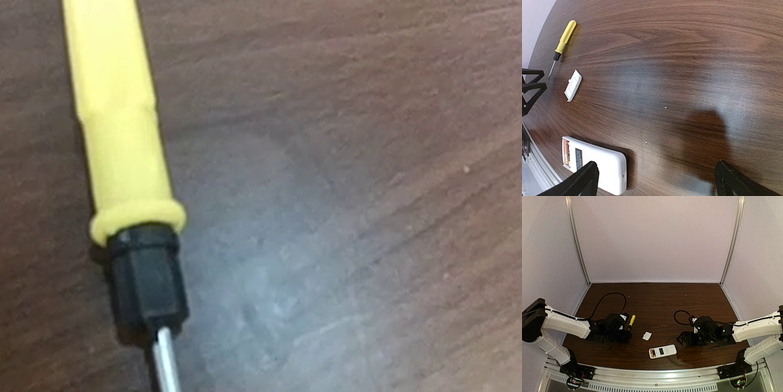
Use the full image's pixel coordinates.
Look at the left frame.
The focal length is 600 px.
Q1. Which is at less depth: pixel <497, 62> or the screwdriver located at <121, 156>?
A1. The screwdriver located at <121, 156> is closest.

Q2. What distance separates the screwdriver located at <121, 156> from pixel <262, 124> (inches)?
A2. My estimate is 1.5 in.

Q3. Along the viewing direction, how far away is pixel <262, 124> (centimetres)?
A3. Maybe 14.0 cm.

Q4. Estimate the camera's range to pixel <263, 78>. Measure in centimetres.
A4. Around 14.4 cm.

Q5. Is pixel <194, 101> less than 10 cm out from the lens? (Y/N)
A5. N

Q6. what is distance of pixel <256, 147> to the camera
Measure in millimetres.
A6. Roughly 137 mm from the viewpoint.

